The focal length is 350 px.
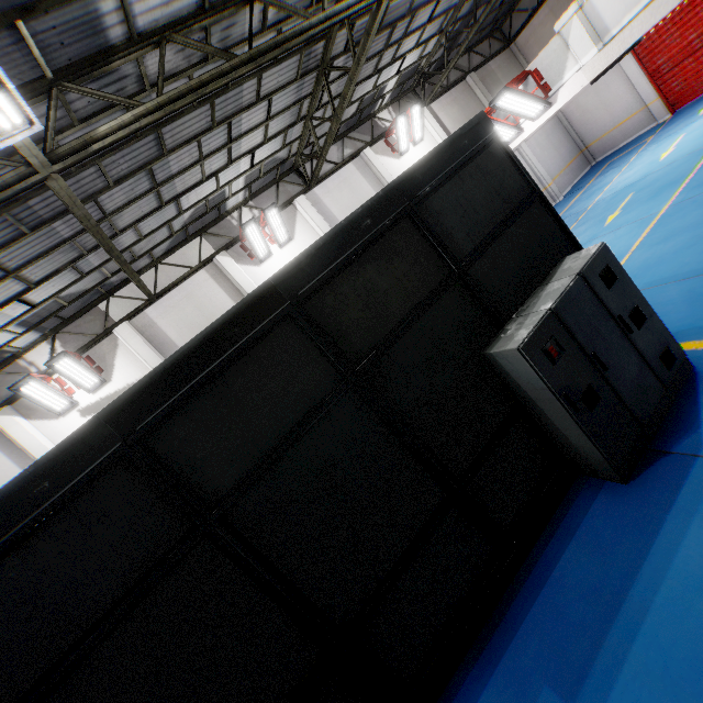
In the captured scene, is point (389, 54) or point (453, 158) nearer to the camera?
point (453, 158)

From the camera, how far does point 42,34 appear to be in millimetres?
4754

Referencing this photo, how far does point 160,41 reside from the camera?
5.76 m

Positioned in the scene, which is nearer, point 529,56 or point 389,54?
point 389,54

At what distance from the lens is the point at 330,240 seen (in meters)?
3.98

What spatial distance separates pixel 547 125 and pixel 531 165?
10.5 feet

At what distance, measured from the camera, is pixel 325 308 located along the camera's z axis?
3930 millimetres

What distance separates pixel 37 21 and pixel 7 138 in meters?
2.07

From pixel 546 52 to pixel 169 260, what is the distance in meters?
12.8

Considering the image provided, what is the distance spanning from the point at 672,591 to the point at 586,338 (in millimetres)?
2531

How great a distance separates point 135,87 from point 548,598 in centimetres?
997

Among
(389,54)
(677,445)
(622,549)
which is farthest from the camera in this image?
(389,54)

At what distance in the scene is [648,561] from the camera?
3434 millimetres

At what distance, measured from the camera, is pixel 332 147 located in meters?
15.2

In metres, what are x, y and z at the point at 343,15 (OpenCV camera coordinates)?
(-0.16, -6.66, 6.98)

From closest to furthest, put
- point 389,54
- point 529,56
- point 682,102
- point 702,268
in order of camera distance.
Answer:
point 702,268
point 389,54
point 682,102
point 529,56

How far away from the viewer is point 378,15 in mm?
7863

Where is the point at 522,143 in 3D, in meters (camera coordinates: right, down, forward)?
(8.96, -10.92, 18.44)

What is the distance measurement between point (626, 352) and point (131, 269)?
34.6 ft

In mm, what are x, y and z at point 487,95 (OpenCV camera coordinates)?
(6959, -13157, 18031)

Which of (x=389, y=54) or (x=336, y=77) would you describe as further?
(x=389, y=54)

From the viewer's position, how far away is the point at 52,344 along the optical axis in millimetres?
11094

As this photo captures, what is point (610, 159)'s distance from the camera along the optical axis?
18312mm
